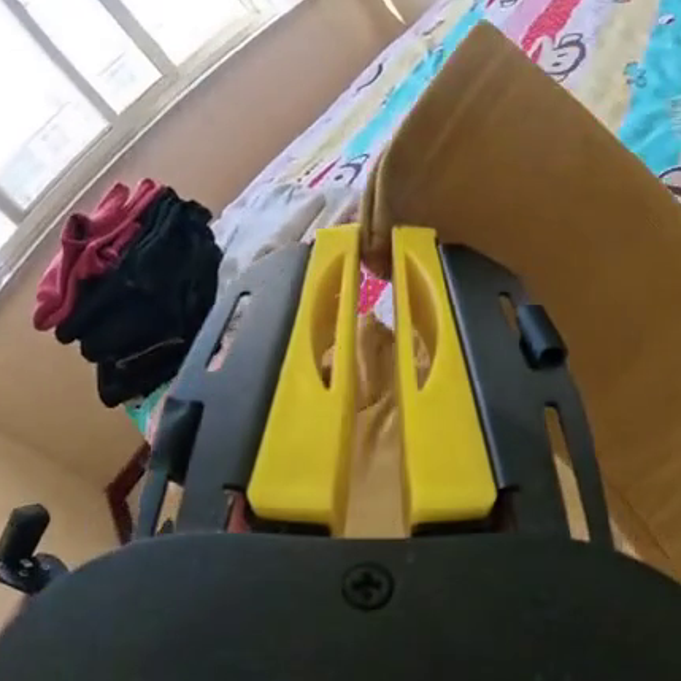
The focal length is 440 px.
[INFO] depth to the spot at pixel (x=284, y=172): 1.116 m
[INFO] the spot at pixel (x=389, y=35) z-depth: 1.623 m
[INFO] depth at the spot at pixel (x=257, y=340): 0.086 m
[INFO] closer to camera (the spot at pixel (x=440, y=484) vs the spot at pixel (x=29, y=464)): the spot at pixel (x=440, y=484)
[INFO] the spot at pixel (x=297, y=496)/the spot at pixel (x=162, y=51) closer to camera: the spot at pixel (x=297, y=496)
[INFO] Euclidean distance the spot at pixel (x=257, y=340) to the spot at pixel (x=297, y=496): 0.032 m
